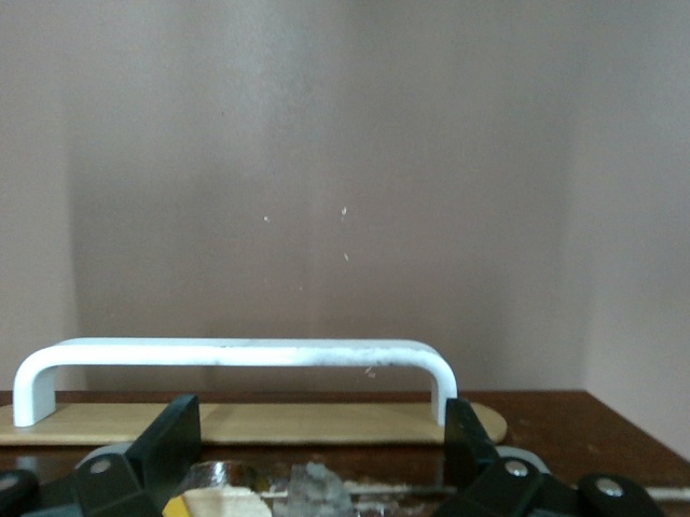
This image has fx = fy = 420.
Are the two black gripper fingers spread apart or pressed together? The two black gripper fingers are spread apart.
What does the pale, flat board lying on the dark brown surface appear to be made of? Light-coloured wood
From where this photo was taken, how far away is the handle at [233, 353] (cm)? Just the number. 17.9
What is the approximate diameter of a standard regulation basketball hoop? About 46 centimetres (18 inches)
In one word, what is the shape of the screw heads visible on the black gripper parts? Round
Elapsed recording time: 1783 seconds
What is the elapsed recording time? 1783 seconds
